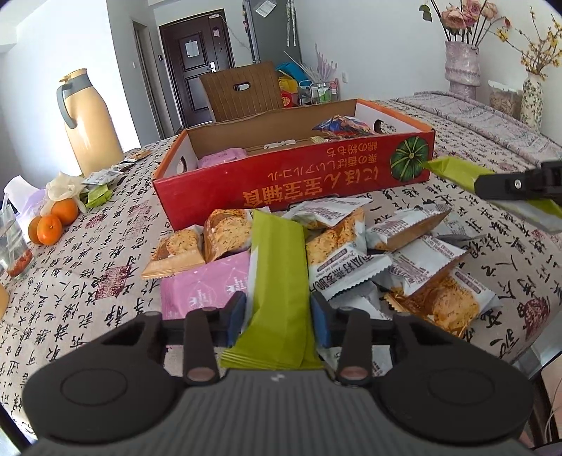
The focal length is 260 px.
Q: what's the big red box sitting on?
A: it's on a table covered with a speckled black and white cloth.
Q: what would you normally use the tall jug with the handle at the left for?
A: it's normally used for keeping drinks hot or cold and pouring them.
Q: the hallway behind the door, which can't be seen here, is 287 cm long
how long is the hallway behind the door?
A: 287 cm
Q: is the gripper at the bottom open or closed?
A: it's partly open, with its fingers apart on either side of a packet.
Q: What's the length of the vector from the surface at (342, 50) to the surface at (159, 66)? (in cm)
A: 335.9 cm
